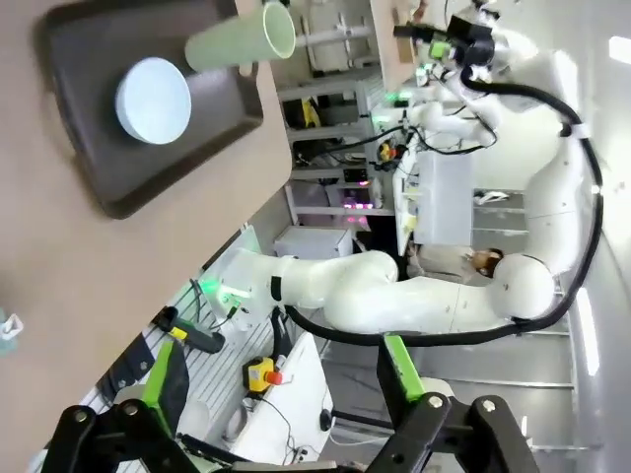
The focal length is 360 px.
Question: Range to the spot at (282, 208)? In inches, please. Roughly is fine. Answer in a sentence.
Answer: The spot at (282, 208) is at a depth of 103 inches.

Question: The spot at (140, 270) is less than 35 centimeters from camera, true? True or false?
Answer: False.

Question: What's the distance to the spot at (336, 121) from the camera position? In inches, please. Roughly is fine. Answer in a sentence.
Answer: The z-distance from the camera to the spot at (336, 121) is 100 inches.

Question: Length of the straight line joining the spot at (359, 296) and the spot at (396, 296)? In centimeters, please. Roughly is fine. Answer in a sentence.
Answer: The direct distance between the spot at (359, 296) and the spot at (396, 296) works out to 8 centimeters.

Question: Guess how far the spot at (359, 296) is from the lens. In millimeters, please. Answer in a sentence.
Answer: The range from the camera to the spot at (359, 296) is 664 millimeters.

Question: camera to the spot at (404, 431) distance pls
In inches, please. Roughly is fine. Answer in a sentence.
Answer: In camera coordinates, the spot at (404, 431) has a depth of 4 inches.

